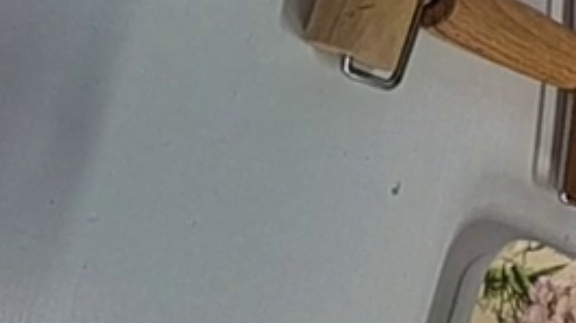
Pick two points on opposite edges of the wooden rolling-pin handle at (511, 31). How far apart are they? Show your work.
Real span: about 2.3 cm
Edge pixels: (496, 62), (524, 5)
Span in pixels = sqrt((524 - 496)^2 + (62 - 5)^2) = 64 px
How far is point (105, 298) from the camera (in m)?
0.199
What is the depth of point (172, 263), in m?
0.210
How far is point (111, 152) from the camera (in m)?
0.203
